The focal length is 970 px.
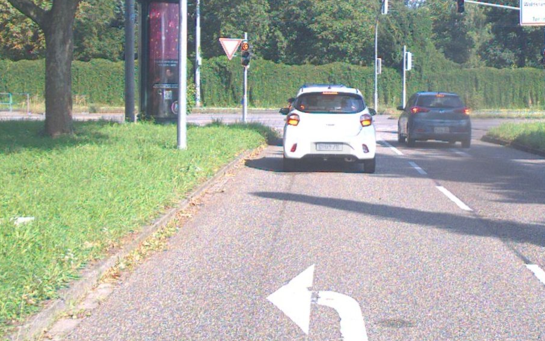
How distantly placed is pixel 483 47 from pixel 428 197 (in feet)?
210

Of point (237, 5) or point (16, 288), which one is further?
point (237, 5)

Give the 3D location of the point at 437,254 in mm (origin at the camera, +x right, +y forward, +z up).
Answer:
(1527, 8964, -744)

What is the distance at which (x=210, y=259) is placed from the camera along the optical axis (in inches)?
340

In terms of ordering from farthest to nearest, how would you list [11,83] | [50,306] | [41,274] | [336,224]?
[11,83] → [336,224] → [41,274] → [50,306]

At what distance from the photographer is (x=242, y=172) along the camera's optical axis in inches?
690

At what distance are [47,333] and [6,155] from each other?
12.0m

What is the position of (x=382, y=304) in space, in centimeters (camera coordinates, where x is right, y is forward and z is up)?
(78, 691, -90)

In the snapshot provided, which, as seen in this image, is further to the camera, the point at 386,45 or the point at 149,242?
the point at 386,45

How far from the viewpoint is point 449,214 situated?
11.8 meters

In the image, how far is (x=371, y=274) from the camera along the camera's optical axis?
26.2 ft

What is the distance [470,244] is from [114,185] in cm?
457

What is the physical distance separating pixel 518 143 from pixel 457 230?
17.4 metres

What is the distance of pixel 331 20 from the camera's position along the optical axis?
71472 mm

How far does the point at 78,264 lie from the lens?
7.67 meters

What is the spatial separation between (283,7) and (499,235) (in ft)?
231

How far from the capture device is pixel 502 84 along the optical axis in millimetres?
70011

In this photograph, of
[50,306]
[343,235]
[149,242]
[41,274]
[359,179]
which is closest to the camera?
[50,306]

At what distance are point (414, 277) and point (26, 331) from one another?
10.9 feet

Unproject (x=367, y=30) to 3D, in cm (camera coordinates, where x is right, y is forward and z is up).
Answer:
(702, 7106, 987)

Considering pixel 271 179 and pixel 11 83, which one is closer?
pixel 271 179

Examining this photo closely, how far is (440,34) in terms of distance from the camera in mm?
78156

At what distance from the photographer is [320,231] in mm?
10301
